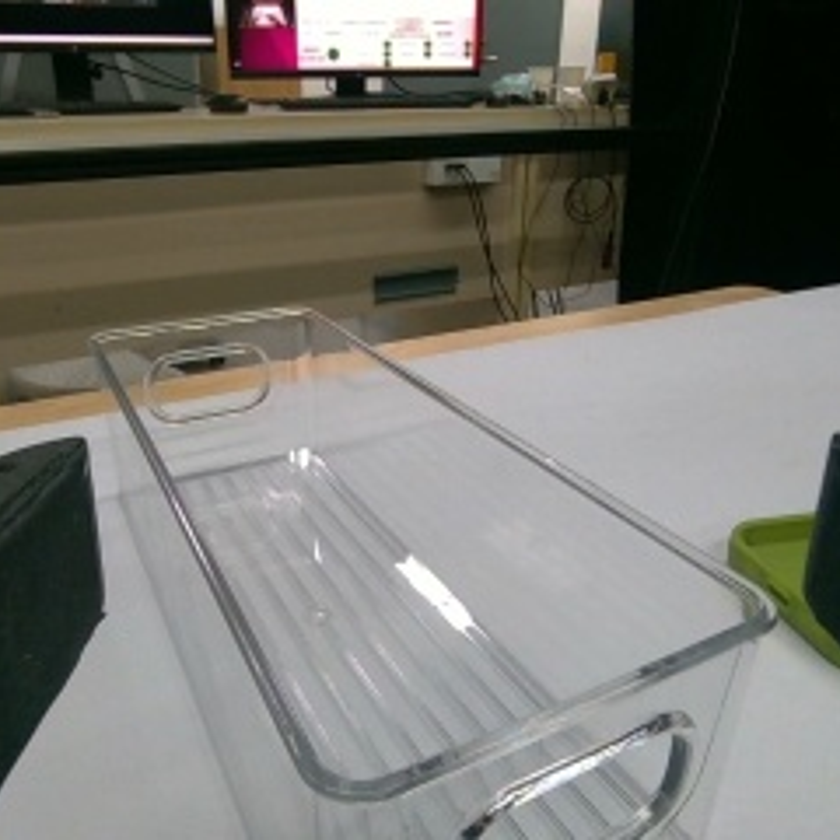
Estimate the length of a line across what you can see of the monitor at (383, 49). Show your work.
Real size ≈ 60.9 cm
Edges: (229, 49), (481, 49)
Apparent size = 481 − 229 = 252 px
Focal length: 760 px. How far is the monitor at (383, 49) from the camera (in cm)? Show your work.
Depth = focal length × real size / apparent size = 760 × 60.9 / 252 = 183.7 cm
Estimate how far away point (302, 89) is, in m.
1.838
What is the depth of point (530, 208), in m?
1.749
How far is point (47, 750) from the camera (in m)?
0.216
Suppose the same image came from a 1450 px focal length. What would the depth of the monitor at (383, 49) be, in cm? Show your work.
Depth = focal length × real size / apparent size = 1450 × 60.9 / 252 = 350.4 cm
